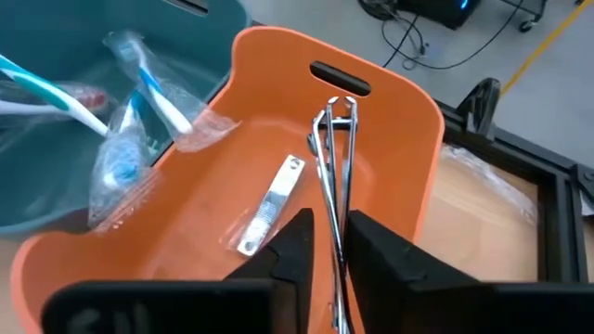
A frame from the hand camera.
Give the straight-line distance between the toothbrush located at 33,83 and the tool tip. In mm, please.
204
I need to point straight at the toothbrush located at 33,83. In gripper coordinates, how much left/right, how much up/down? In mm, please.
176 to the left / 40 up
